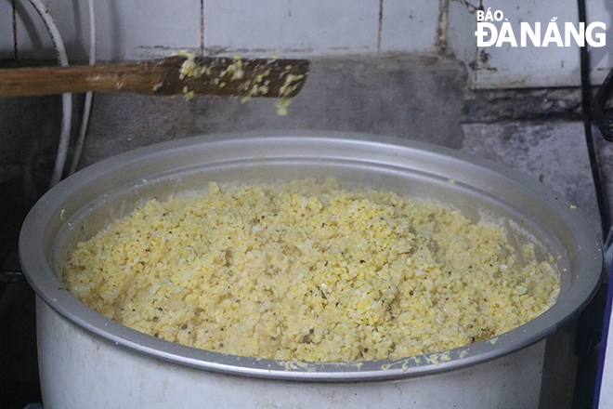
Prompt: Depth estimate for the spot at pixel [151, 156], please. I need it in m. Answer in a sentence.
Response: I'd estimate 1.005 meters.

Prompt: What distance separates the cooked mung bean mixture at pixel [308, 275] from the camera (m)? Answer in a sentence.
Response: The cooked mung bean mixture at pixel [308, 275] sits about 0.895 meters away.

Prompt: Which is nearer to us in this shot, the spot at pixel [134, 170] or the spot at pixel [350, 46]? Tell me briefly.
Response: Looks like the spot at pixel [134, 170].

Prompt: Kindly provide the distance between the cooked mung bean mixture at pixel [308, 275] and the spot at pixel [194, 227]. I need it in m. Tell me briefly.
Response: Around 0.140 meters.

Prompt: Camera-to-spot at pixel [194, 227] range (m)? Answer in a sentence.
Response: The camera is 0.967 meters from the spot at pixel [194, 227].

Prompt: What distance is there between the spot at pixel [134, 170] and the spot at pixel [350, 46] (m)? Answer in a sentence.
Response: I get 0.408 meters.

